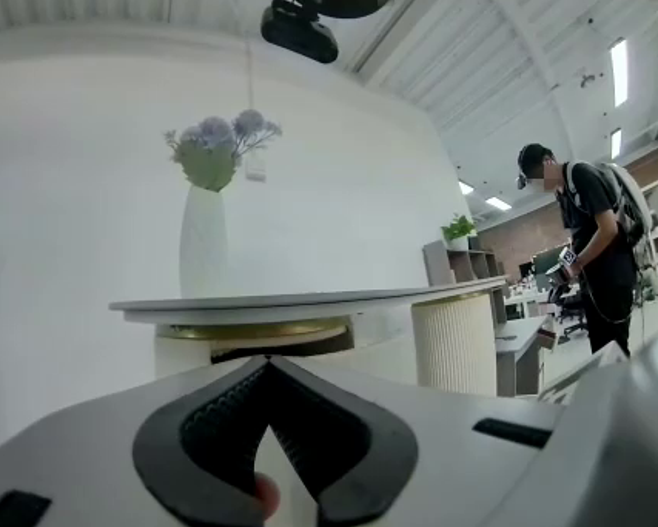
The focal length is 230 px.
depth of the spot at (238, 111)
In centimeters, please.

About 88.1 centimeters.

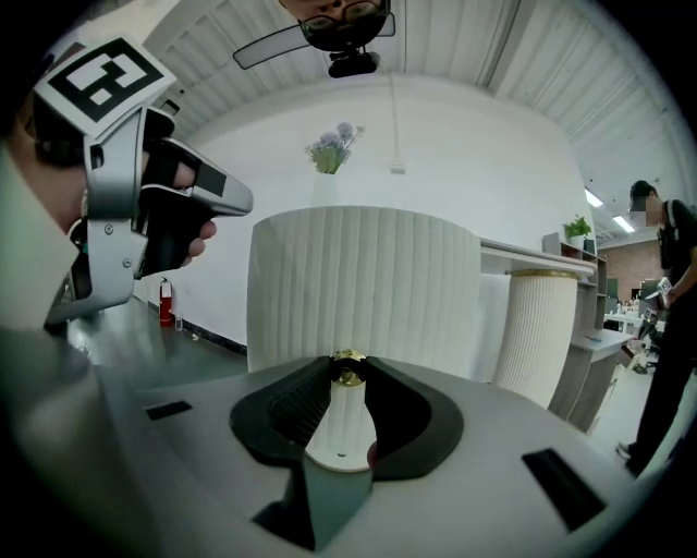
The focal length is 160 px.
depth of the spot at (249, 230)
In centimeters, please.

About 102.4 centimeters.

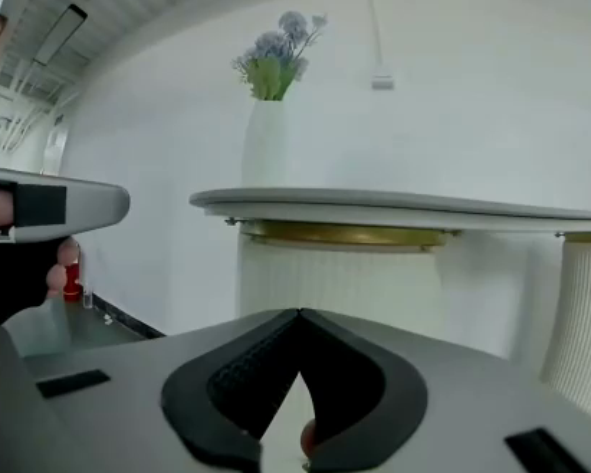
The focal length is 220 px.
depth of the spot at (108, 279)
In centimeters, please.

About 118.5 centimeters.

